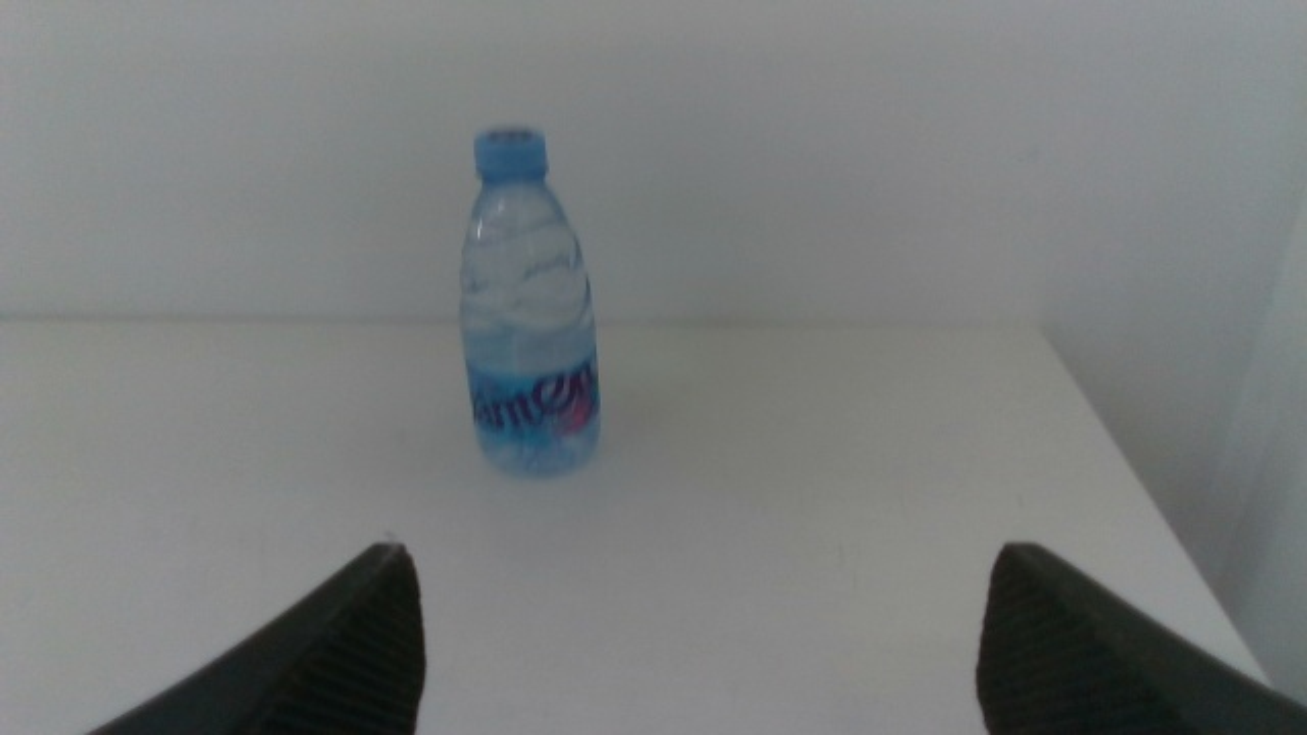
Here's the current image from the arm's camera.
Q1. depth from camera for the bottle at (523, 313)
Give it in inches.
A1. 16.9

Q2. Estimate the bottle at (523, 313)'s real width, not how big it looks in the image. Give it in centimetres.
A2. 6.1

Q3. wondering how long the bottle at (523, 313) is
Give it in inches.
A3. 6.7

